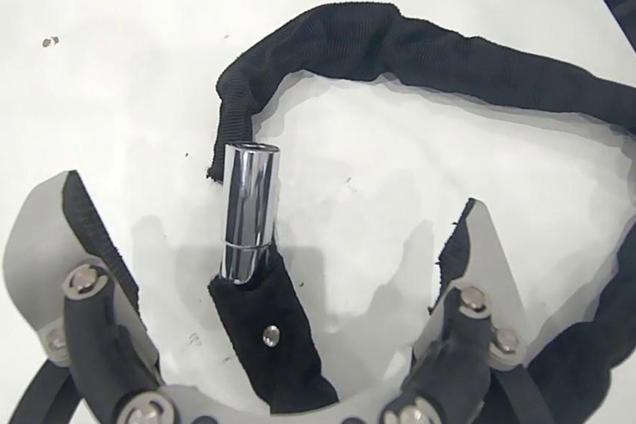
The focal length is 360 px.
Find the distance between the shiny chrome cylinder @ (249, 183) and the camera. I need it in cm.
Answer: Somewhere near 11.7 centimeters.
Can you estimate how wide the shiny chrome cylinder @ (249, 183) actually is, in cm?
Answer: Probably around 1.7 centimeters.
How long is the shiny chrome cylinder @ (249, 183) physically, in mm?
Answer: I'd guess 48 millimeters.
